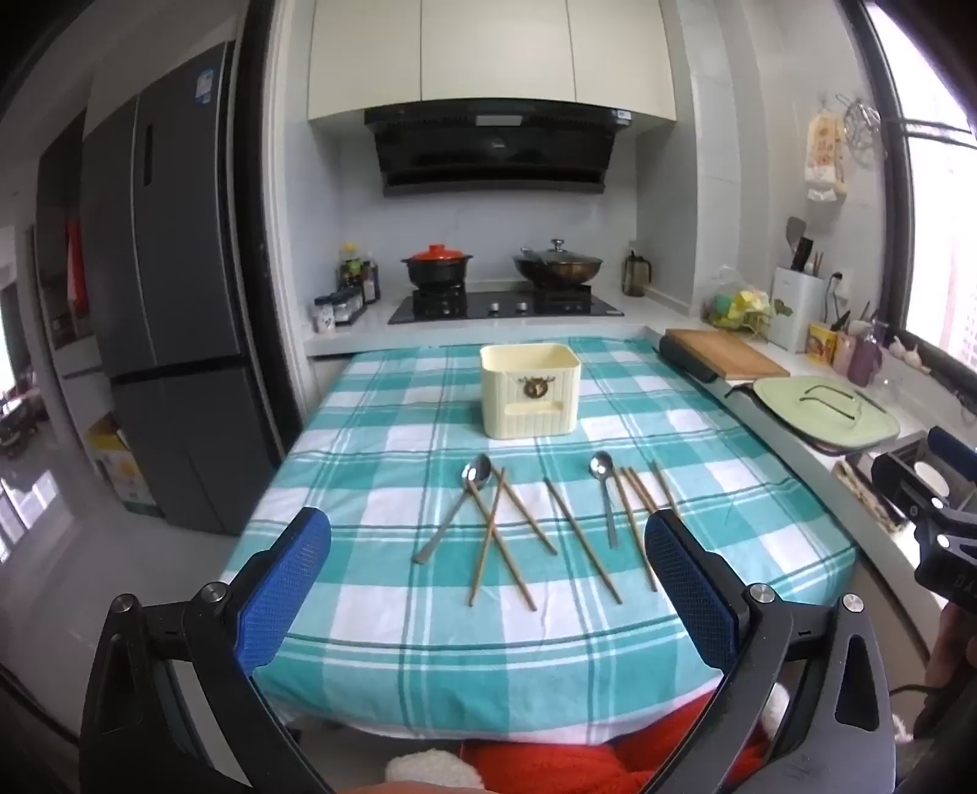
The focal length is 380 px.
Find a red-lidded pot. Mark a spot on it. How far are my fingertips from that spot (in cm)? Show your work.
Where the fingertips would meet: at (485, 502), depth ≈ 13.1 cm
Red-lidded pot: at (435, 269), depth ≈ 116.2 cm
Forward = object depth - fingertip depth = 116.2 - 13.1 = 103.1 cm
Right of the fingertips ≈ -16.2 cm
Down from the fingertips ≈ -47.4 cm
Straight-line distance = √(forward² + right² + down²) = √(103.1² + (-16.2)² + (-47.4)²) = 114.6 cm
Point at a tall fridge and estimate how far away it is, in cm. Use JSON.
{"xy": [205, 426], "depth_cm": 103.3}
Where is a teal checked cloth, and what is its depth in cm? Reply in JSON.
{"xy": [384, 649], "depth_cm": 29.3}
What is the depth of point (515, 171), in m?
1.24
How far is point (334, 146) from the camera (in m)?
1.13
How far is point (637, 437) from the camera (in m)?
0.61
